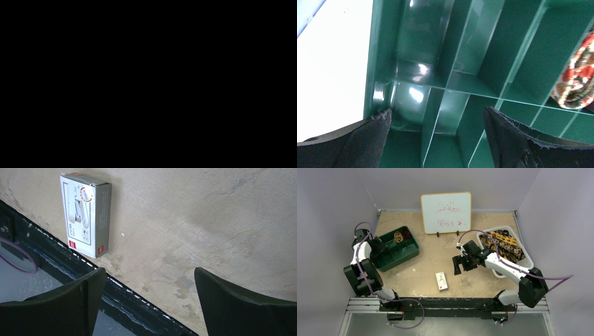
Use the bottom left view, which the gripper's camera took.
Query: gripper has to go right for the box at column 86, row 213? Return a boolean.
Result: false
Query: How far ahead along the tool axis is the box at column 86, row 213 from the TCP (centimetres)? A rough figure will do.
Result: 8
